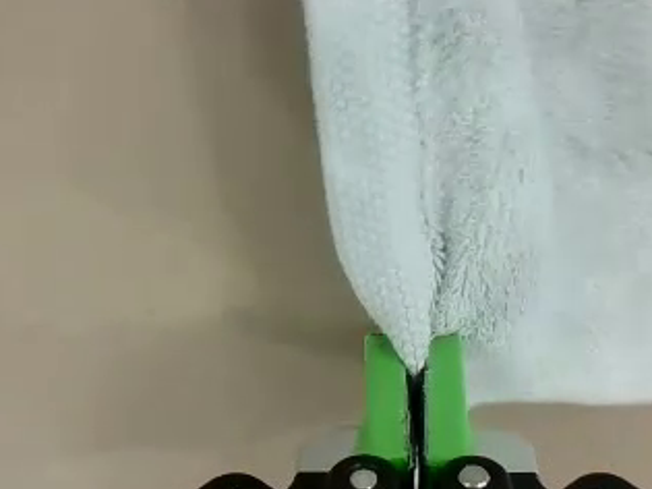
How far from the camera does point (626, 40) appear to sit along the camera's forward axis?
0.445 ft

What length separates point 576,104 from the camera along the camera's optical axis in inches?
5.58

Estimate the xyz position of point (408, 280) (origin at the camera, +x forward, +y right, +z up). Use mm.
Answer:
(136, 15, -7)

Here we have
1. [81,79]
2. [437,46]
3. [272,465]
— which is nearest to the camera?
[437,46]

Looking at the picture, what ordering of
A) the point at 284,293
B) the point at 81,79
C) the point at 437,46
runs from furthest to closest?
the point at 284,293, the point at 81,79, the point at 437,46

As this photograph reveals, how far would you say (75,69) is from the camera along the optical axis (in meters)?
0.15

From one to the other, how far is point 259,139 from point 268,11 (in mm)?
28

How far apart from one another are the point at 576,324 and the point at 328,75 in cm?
8.3

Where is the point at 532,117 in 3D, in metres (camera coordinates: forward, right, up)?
(0.142, 0.040, 0.025)

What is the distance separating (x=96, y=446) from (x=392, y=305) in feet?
0.36

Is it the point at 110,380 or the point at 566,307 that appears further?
the point at 110,380

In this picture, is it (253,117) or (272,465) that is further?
(272,465)

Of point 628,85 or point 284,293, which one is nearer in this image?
point 628,85

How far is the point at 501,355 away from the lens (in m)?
0.17

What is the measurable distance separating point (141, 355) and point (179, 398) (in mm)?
16

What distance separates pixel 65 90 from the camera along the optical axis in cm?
15.6

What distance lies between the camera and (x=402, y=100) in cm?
12.9

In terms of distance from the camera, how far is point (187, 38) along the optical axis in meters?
0.15

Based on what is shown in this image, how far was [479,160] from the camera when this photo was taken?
0.463 feet

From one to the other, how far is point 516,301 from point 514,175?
0.096 feet

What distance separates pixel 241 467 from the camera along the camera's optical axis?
7.99 inches

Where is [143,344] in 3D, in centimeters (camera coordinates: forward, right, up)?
(18.5, -4.6, -2.5)
